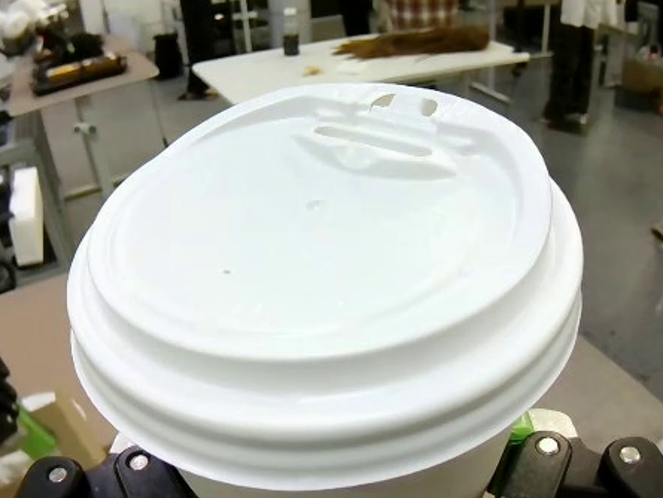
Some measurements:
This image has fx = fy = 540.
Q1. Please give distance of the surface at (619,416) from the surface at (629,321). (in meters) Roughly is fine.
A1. approximately 0.5 m

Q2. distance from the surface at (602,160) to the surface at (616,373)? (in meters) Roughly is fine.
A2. approximately 1.8 m

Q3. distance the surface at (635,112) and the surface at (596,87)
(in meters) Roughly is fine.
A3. approximately 0.6 m

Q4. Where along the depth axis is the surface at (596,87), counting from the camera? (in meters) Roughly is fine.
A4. approximately 4.3 m

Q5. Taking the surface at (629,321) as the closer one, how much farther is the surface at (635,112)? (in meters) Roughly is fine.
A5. approximately 1.8 m

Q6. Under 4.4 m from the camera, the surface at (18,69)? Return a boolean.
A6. true

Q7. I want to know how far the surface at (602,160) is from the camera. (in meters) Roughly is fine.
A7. approximately 3.1 m

